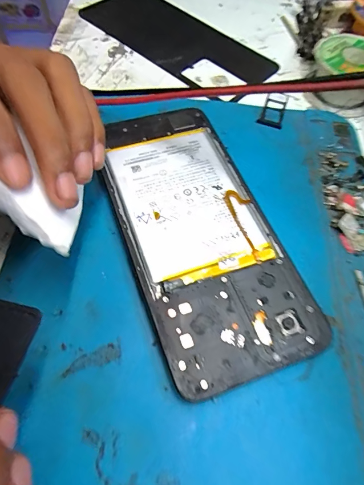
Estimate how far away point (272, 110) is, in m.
0.240
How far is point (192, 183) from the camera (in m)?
0.179
